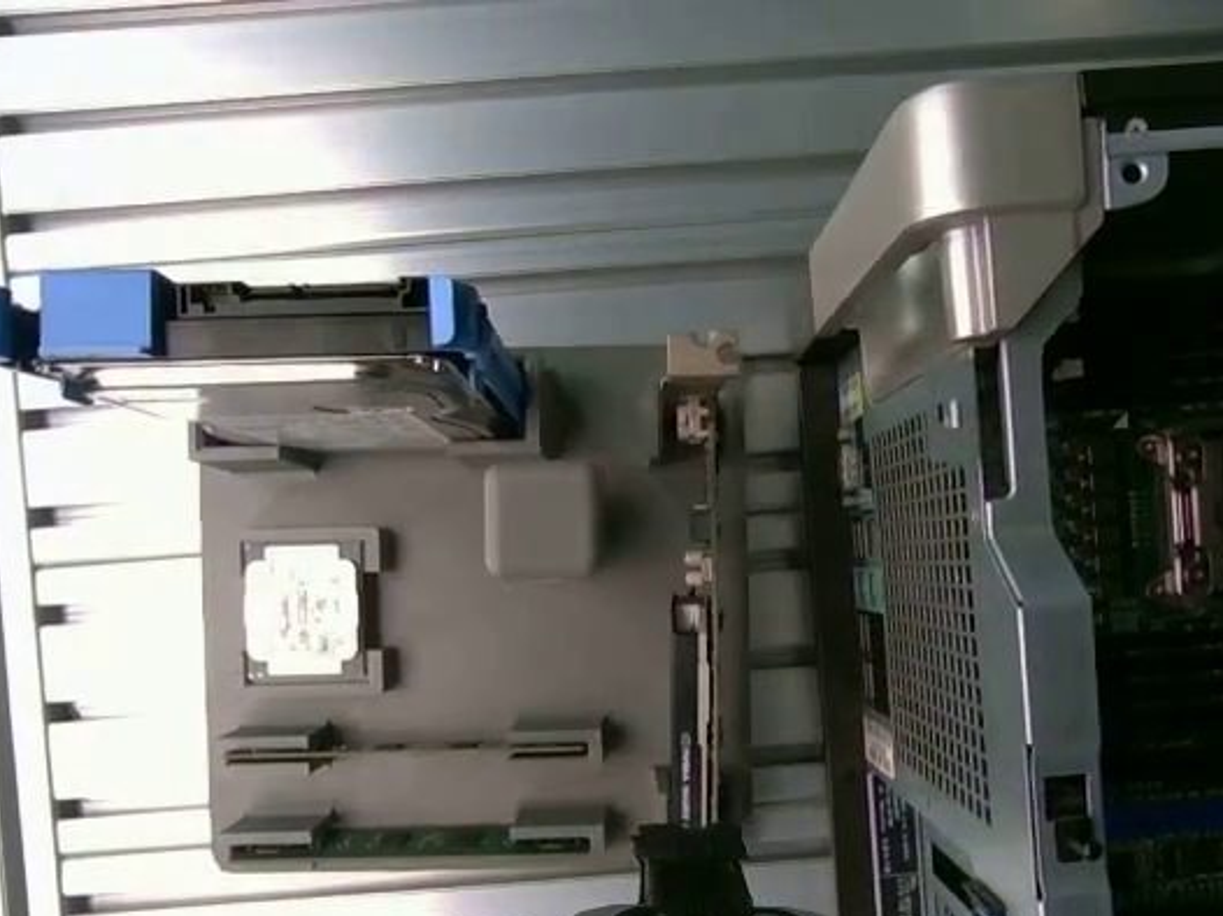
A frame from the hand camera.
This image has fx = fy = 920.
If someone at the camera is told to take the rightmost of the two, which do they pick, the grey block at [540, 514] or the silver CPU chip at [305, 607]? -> the grey block
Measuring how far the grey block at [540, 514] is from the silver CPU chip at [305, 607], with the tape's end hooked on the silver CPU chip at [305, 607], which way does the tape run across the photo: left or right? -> right
